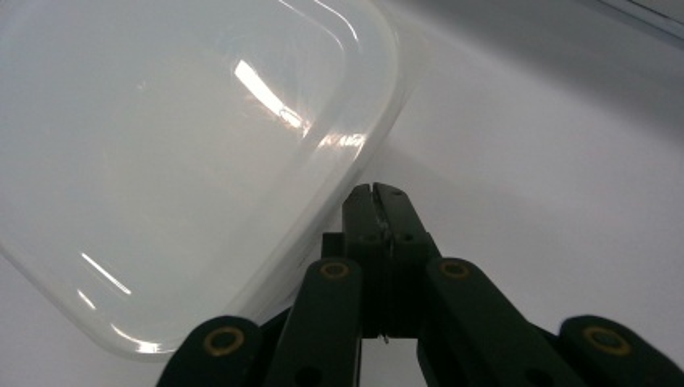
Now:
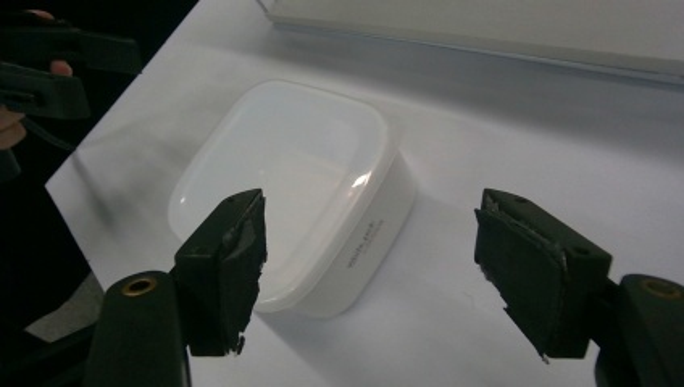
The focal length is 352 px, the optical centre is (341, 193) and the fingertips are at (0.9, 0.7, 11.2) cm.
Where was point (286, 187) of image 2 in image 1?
[195, 123]
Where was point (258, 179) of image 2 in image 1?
[138, 98]
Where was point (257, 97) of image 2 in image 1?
out of view
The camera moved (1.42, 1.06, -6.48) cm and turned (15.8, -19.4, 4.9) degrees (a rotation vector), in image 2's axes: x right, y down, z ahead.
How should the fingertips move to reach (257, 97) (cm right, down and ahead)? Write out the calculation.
In image 1: out of view, so can't triangulate
Depth by eye ≈ 21.7 cm
Right of the camera = (x − centre x) × depth ÷ focal length = (257 − 341) × 21.7 ÷ 352 = -5.2 cm
Down from the camera = (y − centre y) × depth ÷ focal length = (97 − 193) × 21.7 ÷ 352 = -5.9 cm
From the fingertips = (right, down, depth) − fingertips = (-5.2, -5.9, 21.7) − (0.9, 0.7, 11.2) = (-6.1, -6.6, 10.5) cm
If I closed now, would that point be between the fingertips? no
